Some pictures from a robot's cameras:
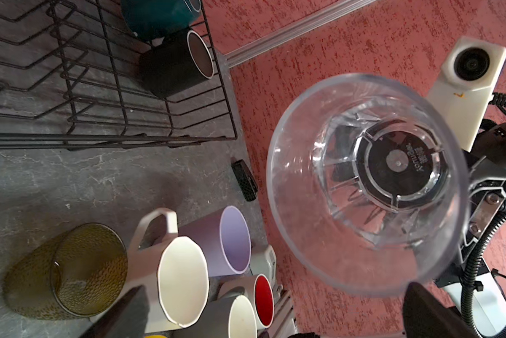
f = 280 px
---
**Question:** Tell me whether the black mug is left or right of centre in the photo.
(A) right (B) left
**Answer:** B

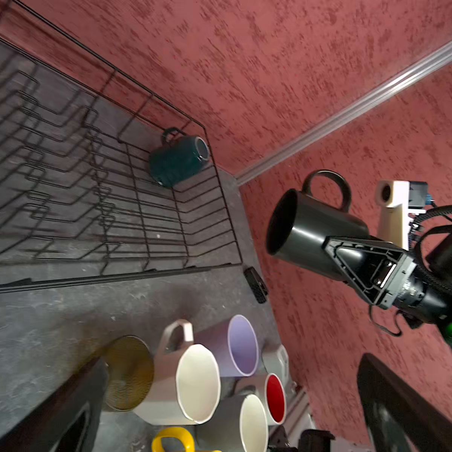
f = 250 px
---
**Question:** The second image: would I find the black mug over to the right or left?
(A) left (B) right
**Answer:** B

